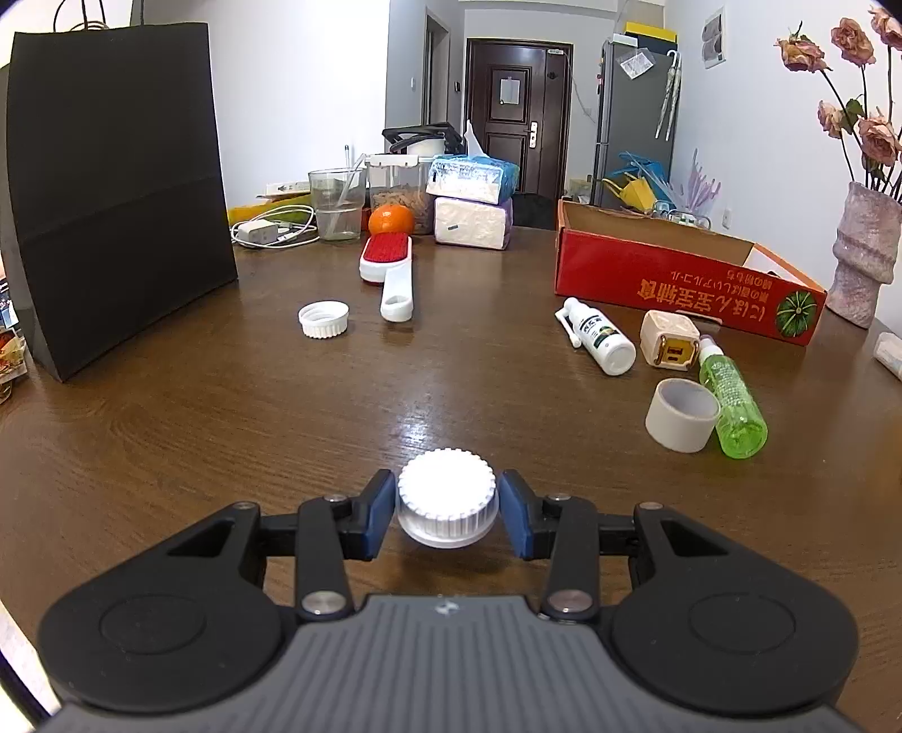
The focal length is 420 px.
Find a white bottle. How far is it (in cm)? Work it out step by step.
Pixel: (600, 338)
Edge pixels: (584, 350), (610, 320)
Size in pixels = √((610 - 584)² + (350 - 320)²) = 40 px
Physical size ≈ 3.0 cm
Distance from the camera = focal length × physical size / size in pixels = 420 × 3.0 / 40 = 31.5 cm
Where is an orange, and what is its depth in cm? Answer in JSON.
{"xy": [391, 219], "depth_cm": 55.1}
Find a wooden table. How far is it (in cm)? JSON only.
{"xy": [225, 406], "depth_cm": 24.9}
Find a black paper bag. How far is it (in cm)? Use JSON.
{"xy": [113, 186], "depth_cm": 26.5}
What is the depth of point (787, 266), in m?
0.418
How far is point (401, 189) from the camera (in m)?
0.590
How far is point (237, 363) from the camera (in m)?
0.293
